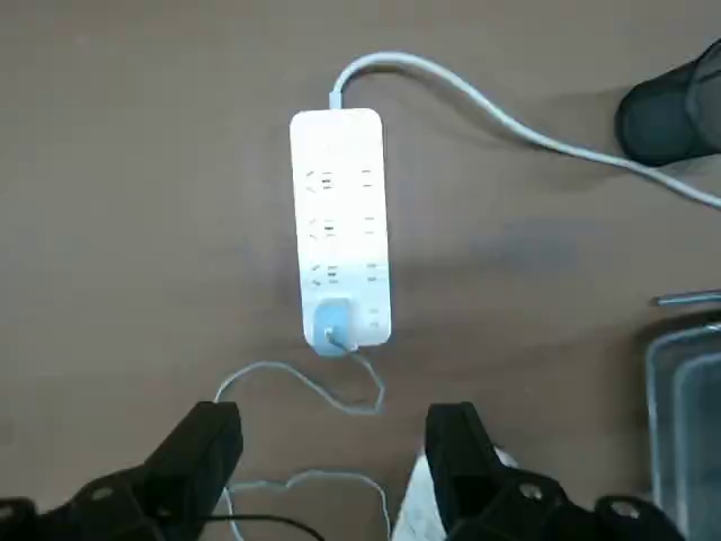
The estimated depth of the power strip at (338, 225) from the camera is 38.2 cm.
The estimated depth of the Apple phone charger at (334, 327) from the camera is 37.5 cm.
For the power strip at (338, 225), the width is 7.9 cm.
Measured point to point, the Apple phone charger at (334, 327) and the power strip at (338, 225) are 8.8 cm apart.
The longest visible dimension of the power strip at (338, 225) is 21.2 cm.
